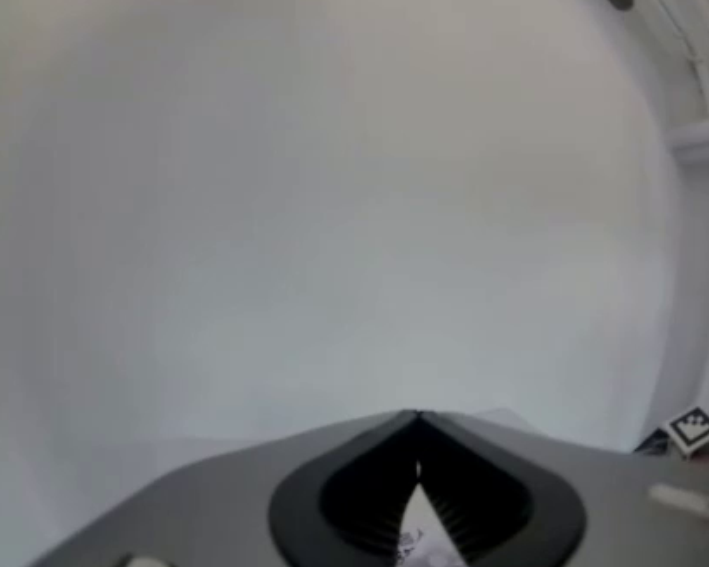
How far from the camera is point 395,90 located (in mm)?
479

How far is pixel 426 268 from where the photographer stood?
52.4 centimetres

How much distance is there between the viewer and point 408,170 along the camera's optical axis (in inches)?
19.73

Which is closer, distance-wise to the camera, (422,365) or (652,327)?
(422,365)

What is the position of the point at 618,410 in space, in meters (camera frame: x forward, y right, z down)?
(0.717, 1.141, 0.577)

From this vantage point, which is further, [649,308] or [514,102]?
[649,308]

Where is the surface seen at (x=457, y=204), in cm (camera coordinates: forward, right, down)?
(52.1, 21.7, -17.4)

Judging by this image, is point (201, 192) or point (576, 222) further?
point (576, 222)

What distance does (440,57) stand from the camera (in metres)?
0.48

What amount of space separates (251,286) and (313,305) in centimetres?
11.9

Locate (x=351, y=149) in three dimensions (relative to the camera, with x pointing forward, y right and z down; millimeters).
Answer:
(481, -12, -259)

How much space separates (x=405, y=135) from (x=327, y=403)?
57.8 centimetres

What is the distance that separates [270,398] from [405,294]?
13.59 inches

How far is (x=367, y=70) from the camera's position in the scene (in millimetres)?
467

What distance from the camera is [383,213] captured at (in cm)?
50.2

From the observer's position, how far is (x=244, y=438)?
19.74 inches

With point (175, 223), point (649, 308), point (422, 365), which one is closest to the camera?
point (175, 223)

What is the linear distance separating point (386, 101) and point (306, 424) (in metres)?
0.69

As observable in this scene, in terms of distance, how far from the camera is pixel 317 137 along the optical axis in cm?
46.9

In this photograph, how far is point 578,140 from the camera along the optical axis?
21.85 inches

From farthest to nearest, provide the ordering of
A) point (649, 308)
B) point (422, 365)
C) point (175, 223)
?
1. point (649, 308)
2. point (422, 365)
3. point (175, 223)

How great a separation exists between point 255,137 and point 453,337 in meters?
0.57

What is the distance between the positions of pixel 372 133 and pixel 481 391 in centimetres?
65.0
